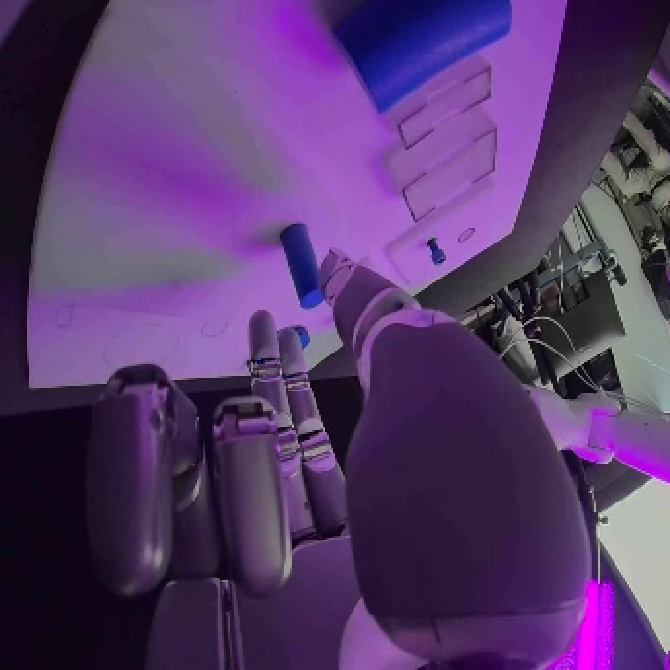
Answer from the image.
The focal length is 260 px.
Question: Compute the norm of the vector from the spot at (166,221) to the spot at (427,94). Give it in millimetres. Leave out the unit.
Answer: 139

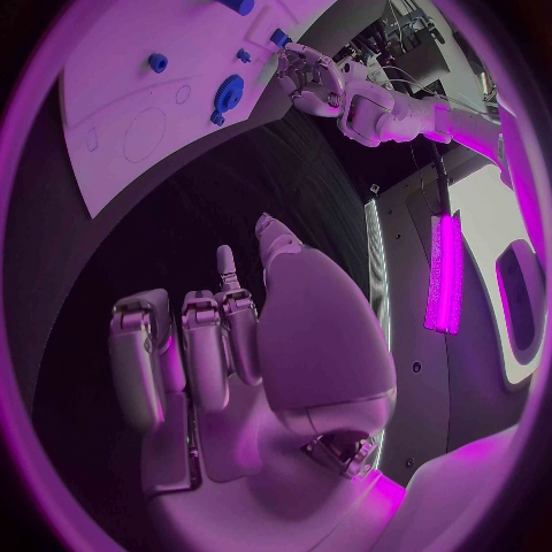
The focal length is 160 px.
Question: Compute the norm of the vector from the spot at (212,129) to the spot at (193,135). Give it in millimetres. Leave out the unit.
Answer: 51

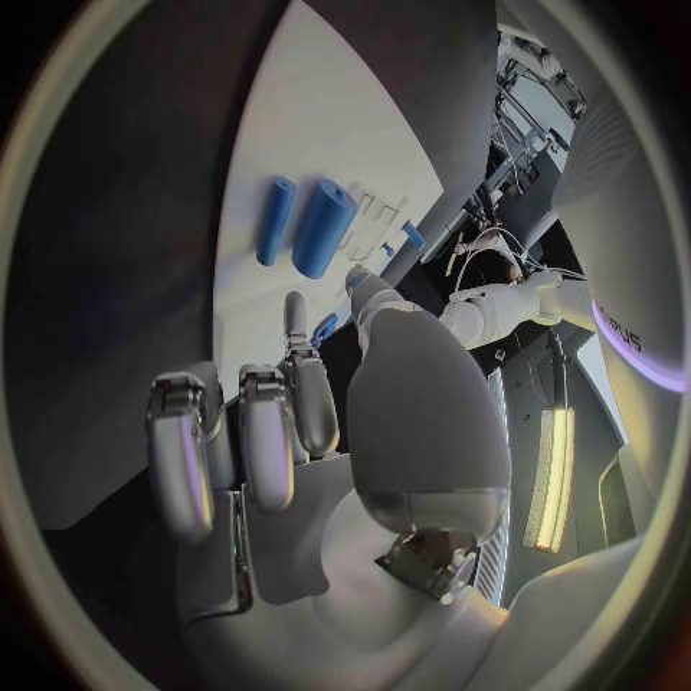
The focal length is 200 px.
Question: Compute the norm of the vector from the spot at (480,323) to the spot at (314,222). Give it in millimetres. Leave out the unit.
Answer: 384

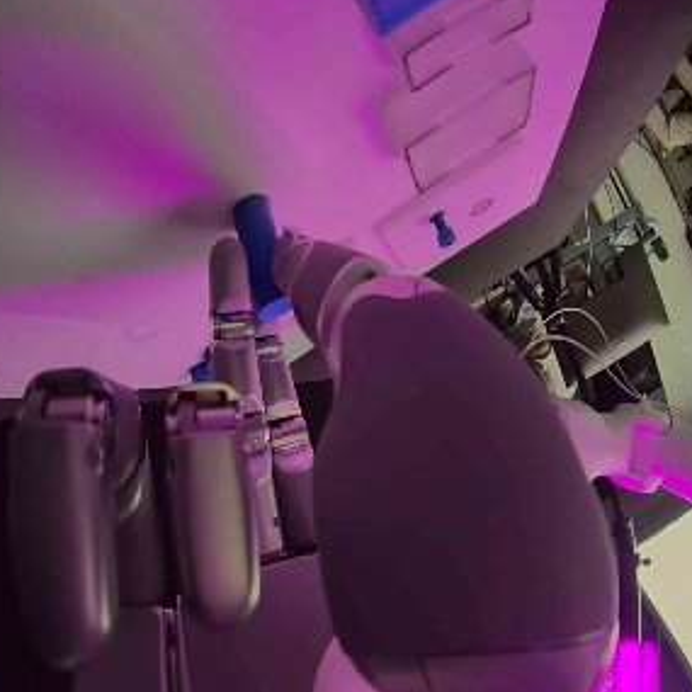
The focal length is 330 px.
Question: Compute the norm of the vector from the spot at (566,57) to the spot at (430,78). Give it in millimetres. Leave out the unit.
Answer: 106

